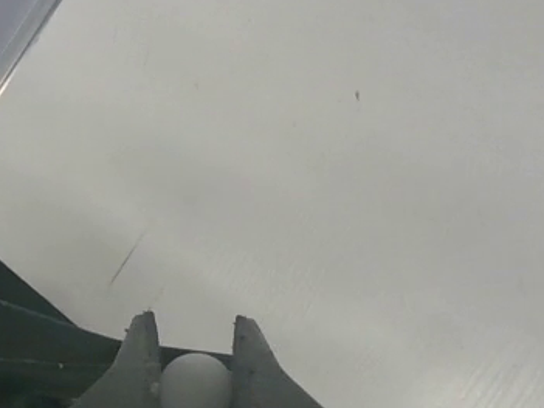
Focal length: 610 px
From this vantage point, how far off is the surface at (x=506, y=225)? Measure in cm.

42 cm

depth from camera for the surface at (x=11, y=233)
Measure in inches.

20 in

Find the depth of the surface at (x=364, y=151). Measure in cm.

46 cm

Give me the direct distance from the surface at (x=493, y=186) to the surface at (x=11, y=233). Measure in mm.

392 mm

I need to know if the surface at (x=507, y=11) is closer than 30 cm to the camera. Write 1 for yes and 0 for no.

0

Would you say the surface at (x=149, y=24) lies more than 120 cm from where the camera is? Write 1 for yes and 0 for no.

0

